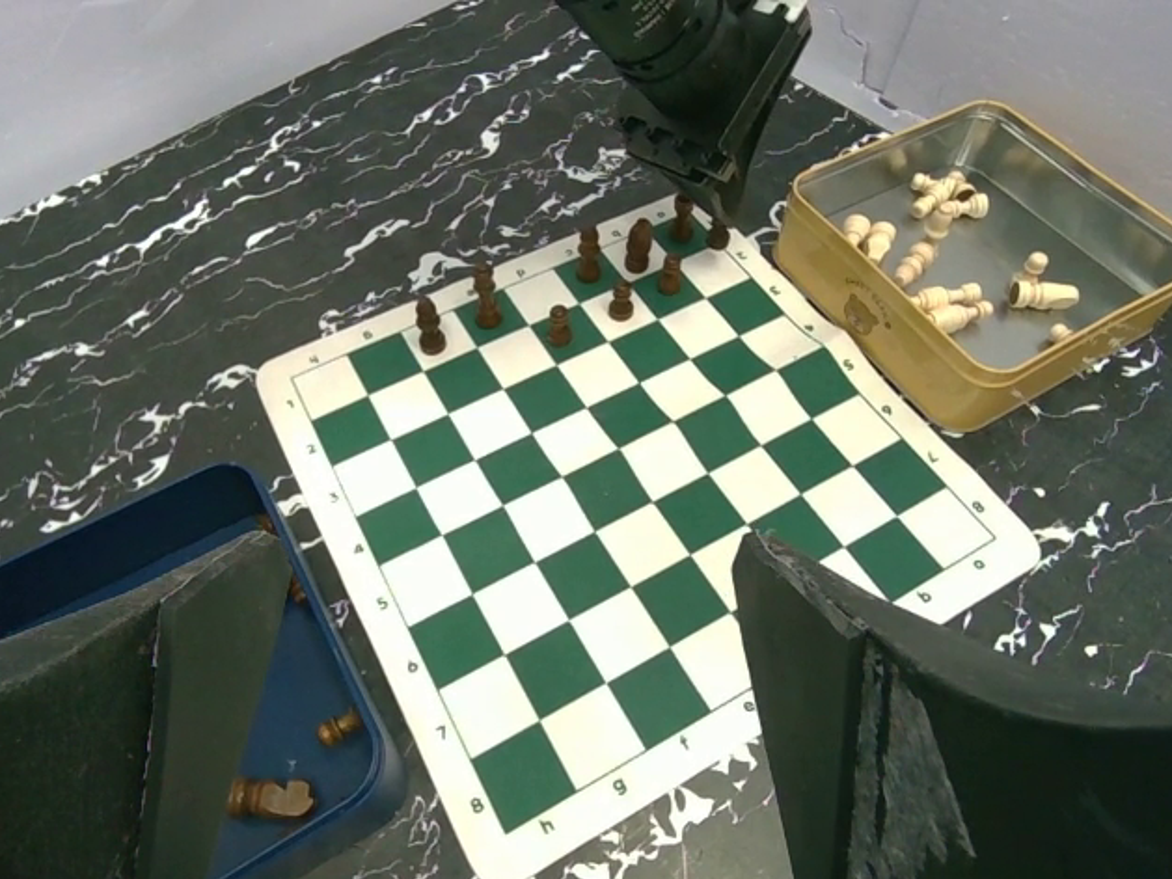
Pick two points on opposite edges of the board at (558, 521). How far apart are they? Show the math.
True span ~ 33.3 cm
Edge pixels: (369, 638), (850, 343)
Apparent span = sqrt((850 - 369)**2 + (638 - 343)**2) = 564 px
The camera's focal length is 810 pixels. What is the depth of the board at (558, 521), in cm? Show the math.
Distance from the camera = focal length * true span / apparent span = 810 * 33.3 / 564 = 47.8 cm
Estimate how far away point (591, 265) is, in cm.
53.0
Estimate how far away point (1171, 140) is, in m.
0.499
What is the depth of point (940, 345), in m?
0.439
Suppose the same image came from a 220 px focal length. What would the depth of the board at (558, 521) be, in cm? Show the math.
Distance from the camera = focal length * true span / apparent span = 220 * 33.3 / 564 = 13.0 cm
